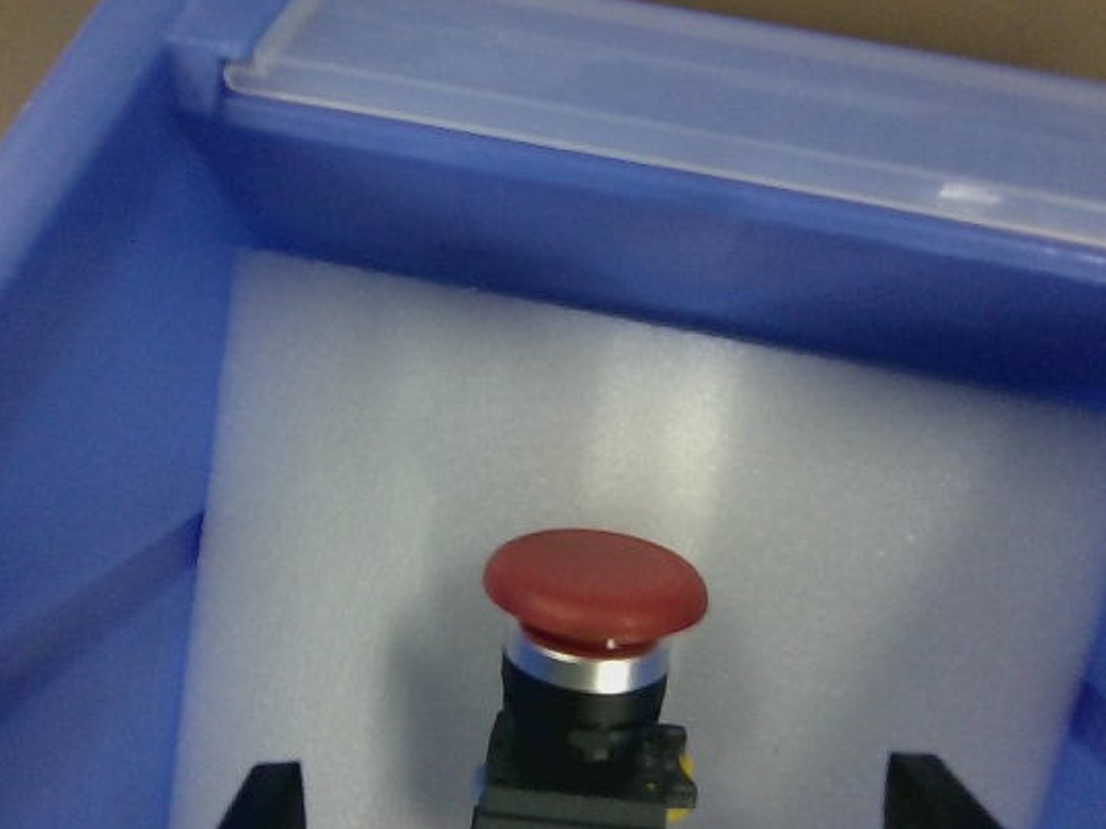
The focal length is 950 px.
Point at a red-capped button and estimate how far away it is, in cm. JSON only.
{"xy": [594, 591], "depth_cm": 16.5}
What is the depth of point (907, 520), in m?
0.195
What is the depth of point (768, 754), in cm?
20.5
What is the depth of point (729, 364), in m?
0.192
